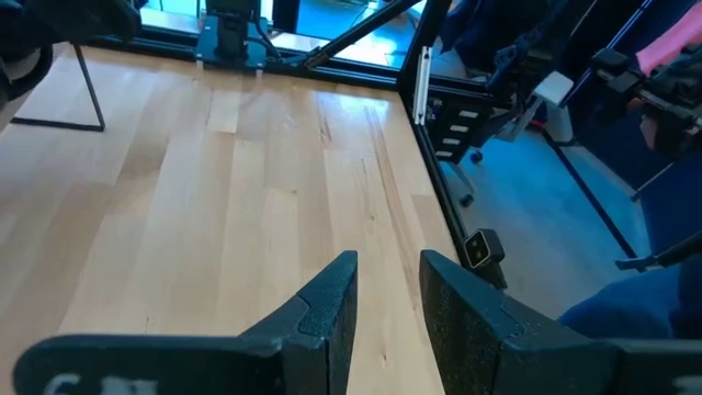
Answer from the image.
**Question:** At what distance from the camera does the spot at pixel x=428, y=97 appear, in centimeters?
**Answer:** 81 cm

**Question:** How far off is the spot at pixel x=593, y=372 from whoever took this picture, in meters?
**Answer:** 0.04 m

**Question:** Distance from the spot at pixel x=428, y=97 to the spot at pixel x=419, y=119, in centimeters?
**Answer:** 11 cm

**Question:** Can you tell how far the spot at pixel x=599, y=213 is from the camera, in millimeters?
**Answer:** 2210 mm

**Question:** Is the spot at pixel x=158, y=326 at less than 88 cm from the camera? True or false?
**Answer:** True

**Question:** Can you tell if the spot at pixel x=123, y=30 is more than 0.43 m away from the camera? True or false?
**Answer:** False

